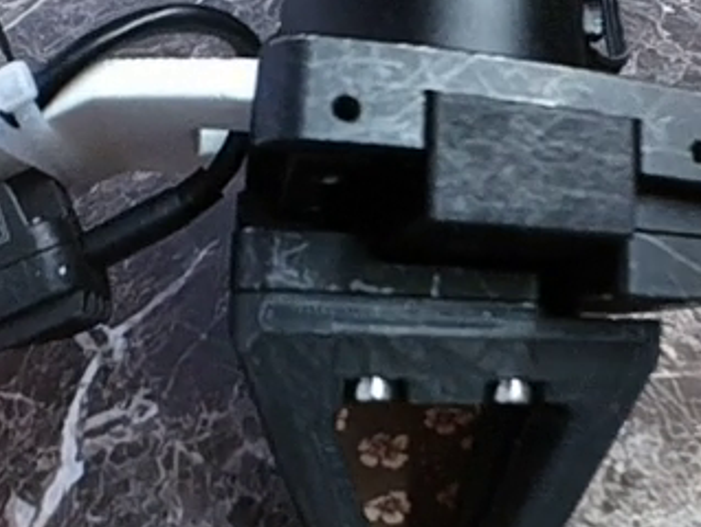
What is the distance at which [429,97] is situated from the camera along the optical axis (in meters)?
0.083

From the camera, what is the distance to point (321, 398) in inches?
4.18

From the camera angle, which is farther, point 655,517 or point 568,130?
point 655,517

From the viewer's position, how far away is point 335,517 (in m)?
0.110

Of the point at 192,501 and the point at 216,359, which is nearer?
the point at 192,501

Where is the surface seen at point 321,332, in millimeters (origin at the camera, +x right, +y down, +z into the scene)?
(-4, 10, 104)

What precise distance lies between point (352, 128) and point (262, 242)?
0.094ft

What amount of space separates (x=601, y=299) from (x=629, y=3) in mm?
311

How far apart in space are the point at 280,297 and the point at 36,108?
45 mm

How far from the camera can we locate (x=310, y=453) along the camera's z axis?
0.353 feet

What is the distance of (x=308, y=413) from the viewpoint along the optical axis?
10.6 cm

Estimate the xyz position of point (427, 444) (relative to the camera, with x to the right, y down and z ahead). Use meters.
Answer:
(0.017, 0.041, 0.167)

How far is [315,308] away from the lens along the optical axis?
10.4cm

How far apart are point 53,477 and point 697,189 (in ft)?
0.529

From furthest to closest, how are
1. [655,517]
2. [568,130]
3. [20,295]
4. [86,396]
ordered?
[86,396], [655,517], [20,295], [568,130]

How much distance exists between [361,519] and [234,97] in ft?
0.216

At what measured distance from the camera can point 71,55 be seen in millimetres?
101

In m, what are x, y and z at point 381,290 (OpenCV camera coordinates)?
(0.004, 0.004, 0.106)

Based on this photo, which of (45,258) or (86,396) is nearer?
(45,258)

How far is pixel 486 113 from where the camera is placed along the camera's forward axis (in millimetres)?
83

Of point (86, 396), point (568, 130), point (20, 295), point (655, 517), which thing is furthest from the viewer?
point (86, 396)

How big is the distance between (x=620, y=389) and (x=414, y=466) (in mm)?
63

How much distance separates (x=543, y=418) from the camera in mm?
118
